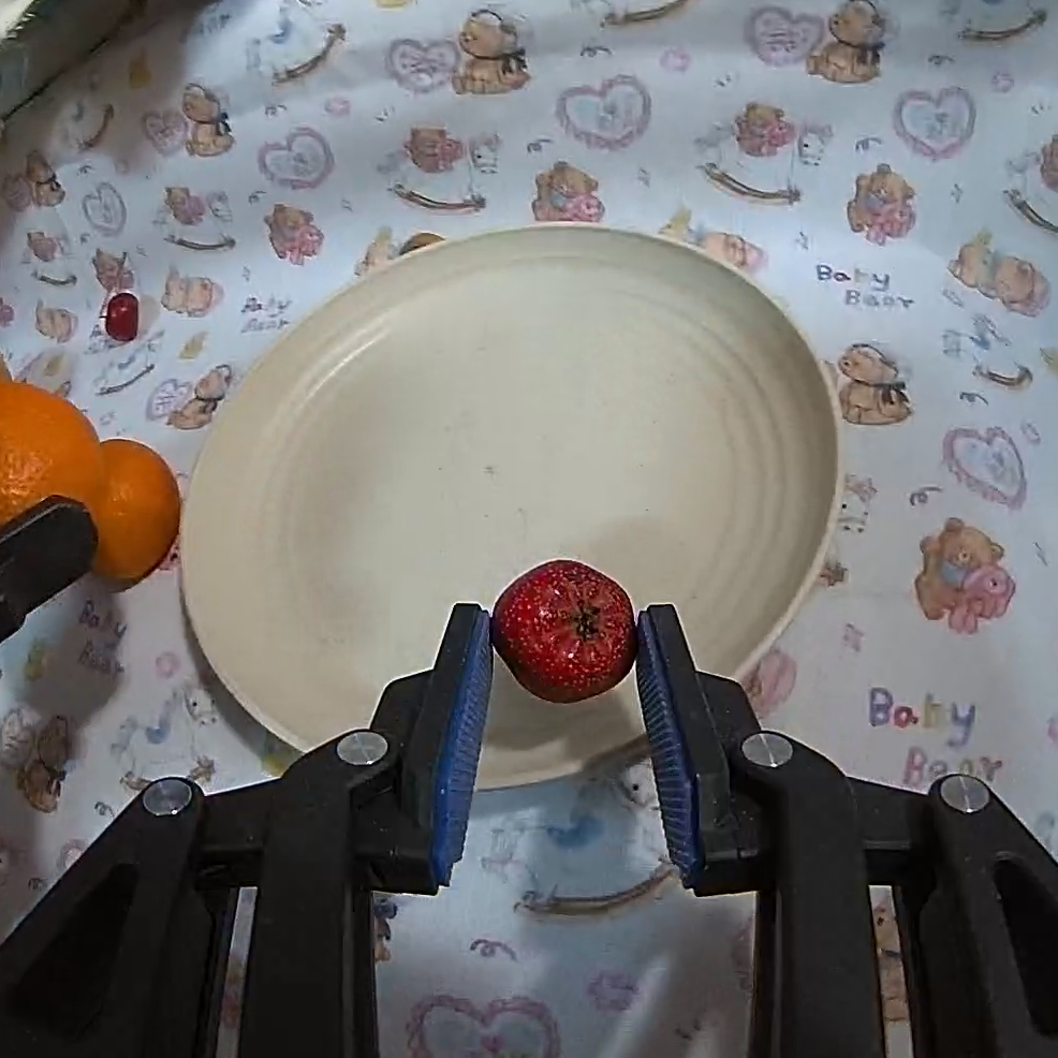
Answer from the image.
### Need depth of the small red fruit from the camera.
0.114 m

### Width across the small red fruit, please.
0.027 m

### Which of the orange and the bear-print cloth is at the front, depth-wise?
the orange

